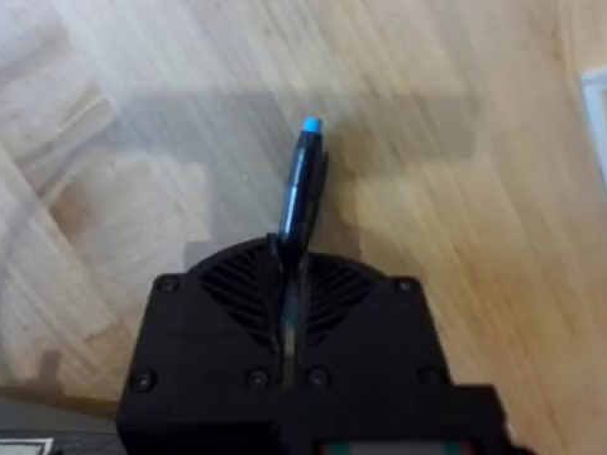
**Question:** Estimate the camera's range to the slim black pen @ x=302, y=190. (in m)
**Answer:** 0.188

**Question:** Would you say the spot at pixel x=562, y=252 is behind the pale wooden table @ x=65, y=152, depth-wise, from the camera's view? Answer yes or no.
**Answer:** Yes

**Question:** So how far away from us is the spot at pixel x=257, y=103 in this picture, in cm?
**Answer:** 19.6

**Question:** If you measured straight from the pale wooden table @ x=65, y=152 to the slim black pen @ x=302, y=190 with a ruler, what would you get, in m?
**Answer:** 0.099

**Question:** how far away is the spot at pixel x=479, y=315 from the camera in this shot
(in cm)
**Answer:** 23.6

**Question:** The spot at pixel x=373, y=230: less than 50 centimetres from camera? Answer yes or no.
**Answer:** Yes

